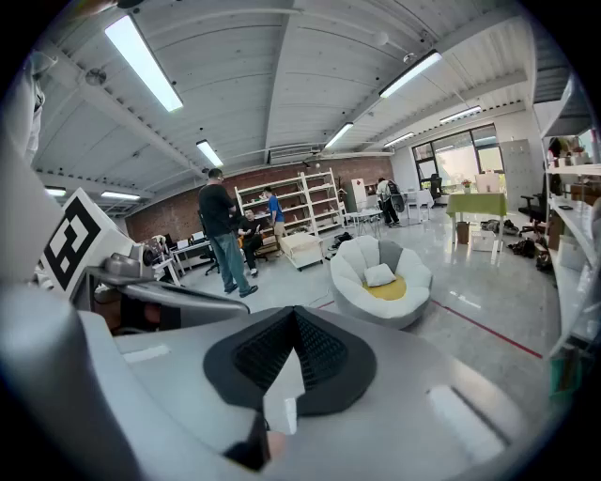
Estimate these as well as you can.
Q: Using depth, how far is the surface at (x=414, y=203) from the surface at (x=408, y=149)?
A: 3.29 m
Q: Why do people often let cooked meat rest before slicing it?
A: Resting helps the meat keep more of its juices when it is cut.
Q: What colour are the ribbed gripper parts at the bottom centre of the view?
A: They are black.
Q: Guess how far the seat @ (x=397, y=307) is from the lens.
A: 0.75 m
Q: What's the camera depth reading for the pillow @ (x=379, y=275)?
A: 1.03 m
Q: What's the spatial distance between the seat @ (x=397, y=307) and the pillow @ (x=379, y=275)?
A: 0.31 m
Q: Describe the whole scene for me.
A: This is a wide fisheye view of a bright indoor workspace with a shiny pale floor, a white ceiling with long lights, and a brick wall at the back. Several people are standing or sitting near white shelves and tables, and there is a padded chair in the open area. Large windows are at the back right, and more shelves line the right edge.
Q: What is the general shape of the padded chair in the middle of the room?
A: It is rounded, with puffy sections like the petals of a flower.
